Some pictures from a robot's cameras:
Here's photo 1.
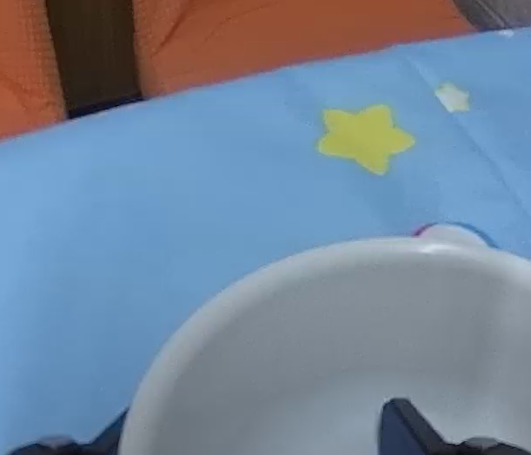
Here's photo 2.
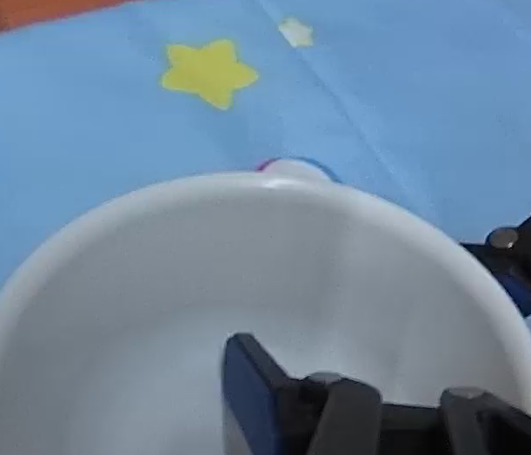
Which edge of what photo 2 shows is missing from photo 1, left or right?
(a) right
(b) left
a
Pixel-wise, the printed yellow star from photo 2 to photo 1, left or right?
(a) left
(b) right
b
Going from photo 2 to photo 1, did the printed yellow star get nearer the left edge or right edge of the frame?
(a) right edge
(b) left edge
a
